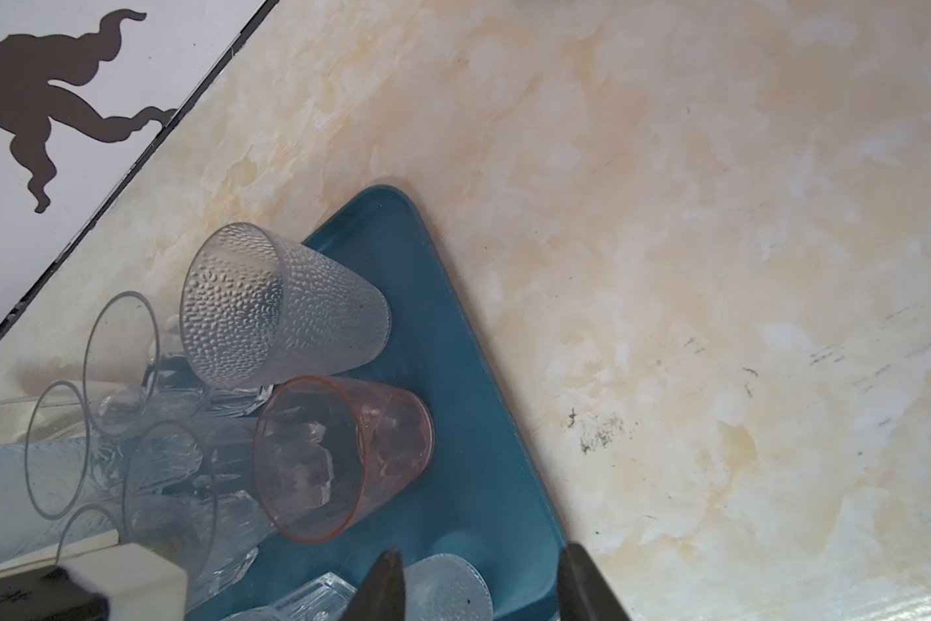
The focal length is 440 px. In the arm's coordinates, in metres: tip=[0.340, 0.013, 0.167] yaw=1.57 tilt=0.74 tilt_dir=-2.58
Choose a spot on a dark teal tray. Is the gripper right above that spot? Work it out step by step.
Dark teal tray: at (477, 510)
Spot straight below the gripper: (613, 467)
Error right in the image ~ -0.079 m
Error up in the image ~ -0.029 m
Image right, in the arm's axes = (cos(yaw), sin(yaw)) = (cos(1.57), sin(1.57)) = (0.001, 1.000)
Image up, in the arm's axes = (-sin(yaw), cos(yaw)) = (-1.000, 0.001)
Move = error right * image right + error up * image up = -0.079 * (0.001, 1.000) + (-0.029) * (-1.000, 0.001) = (0.029, -0.079) m
New position = tip + move = (0.340, 0.013) + (0.029, -0.079) = (0.369, -0.066) m
Length of the move = sqrt(0.029**2 + (-0.079)**2) = 0.084 m
Lined up (within 0.02 m)? 0.084 >= 0.02, so no
